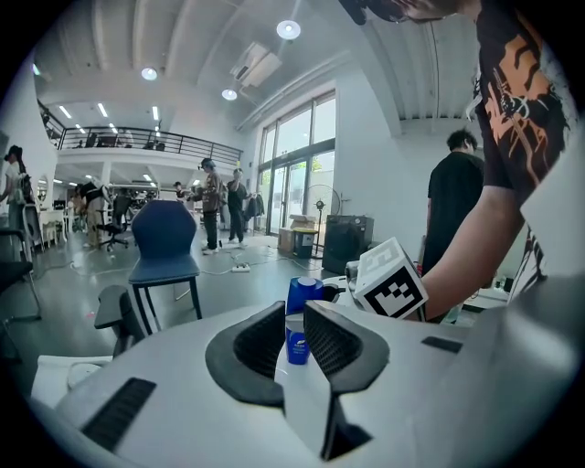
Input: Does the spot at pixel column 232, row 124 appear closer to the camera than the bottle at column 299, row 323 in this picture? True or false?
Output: False
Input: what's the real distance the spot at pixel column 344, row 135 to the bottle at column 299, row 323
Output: 3.46 m
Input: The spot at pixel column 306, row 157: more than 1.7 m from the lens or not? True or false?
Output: True
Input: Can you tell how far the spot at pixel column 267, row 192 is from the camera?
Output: 4.85 m
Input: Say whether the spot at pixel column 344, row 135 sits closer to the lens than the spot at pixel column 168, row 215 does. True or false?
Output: False
